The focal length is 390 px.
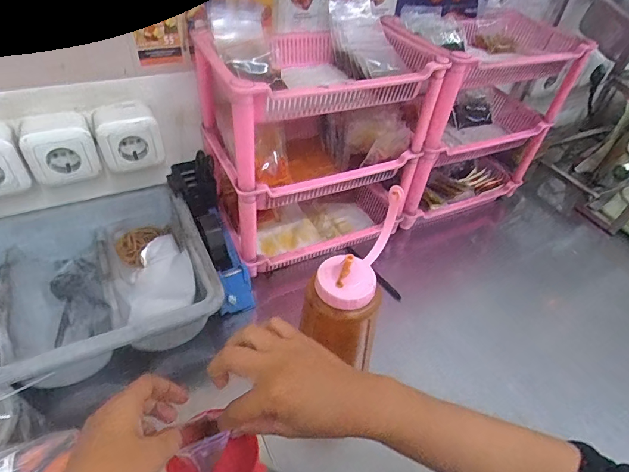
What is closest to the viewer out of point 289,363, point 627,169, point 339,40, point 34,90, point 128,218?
point 289,363

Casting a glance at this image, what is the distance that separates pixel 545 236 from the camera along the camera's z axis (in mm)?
922

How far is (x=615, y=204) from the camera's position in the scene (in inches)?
31.40

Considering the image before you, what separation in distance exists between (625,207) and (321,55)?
66.2 centimetres

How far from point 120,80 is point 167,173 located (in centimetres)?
15.6

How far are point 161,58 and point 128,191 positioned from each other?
215 mm

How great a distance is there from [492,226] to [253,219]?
62.8 cm

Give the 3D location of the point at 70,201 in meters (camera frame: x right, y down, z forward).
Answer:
(-0.369, -0.052, 0.597)

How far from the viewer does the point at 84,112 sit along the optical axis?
0.528 meters

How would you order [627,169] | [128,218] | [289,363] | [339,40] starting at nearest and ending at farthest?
1. [289,363]
2. [339,40]
3. [128,218]
4. [627,169]

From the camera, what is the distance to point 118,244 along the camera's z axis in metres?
0.627

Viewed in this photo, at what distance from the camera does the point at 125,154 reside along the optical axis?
0.561 m

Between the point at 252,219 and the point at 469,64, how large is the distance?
0.355m

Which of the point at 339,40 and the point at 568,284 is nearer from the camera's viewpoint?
the point at 339,40

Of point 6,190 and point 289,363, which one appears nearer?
point 289,363

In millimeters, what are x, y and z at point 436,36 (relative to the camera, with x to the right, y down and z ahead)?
(180, -296, 584)

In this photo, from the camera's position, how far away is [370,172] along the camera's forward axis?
589mm

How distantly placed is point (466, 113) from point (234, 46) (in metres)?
0.469

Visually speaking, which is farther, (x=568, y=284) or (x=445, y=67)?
(x=568, y=284)

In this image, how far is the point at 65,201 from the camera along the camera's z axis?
59.3 cm

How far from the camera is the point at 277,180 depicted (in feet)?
1.967

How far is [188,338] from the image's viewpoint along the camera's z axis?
0.528m

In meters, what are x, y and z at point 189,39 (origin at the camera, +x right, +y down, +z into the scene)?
(-0.168, -0.263, 0.529)
